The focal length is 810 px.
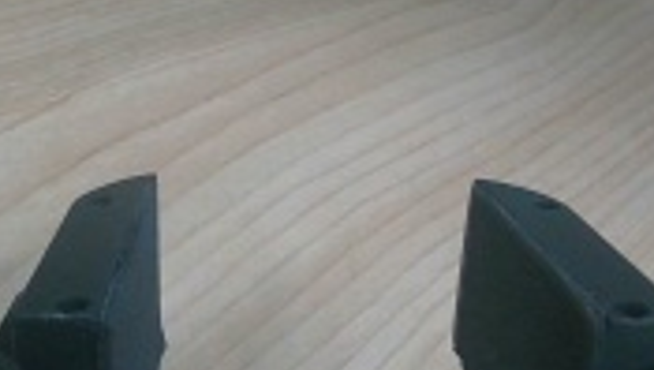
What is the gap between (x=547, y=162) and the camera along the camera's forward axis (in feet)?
0.725

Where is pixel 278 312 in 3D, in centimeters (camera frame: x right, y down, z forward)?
(-0.9, 2.4, 15.2)

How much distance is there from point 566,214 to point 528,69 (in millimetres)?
156

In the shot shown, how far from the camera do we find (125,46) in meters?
0.175

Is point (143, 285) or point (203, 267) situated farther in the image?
point (203, 267)

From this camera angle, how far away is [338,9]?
0.723ft

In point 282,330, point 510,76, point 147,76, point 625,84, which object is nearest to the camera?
point 282,330

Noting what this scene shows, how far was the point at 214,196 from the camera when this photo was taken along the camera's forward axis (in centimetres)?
16.2

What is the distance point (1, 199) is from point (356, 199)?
76mm

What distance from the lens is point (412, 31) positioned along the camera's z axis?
23.0 cm

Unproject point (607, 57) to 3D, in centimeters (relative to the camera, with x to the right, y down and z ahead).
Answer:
(8.8, -4.0, 27.1)

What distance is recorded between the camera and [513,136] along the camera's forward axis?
0.222 metres

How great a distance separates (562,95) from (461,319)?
0.150m

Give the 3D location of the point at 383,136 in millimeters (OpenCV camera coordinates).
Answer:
(13, -11, 197)

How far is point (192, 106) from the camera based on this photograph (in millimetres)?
174

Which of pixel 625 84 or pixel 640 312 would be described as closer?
pixel 640 312

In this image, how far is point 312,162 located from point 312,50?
0.038m

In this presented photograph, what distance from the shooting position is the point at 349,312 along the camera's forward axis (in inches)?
6.28

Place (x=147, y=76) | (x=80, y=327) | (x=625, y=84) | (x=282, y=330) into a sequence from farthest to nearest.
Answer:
(x=625, y=84) > (x=147, y=76) > (x=282, y=330) > (x=80, y=327)

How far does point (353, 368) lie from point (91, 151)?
0.065m

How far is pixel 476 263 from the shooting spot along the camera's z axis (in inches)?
4.10

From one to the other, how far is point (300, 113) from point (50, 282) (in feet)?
0.379

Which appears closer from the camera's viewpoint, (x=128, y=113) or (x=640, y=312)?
(x=640, y=312)
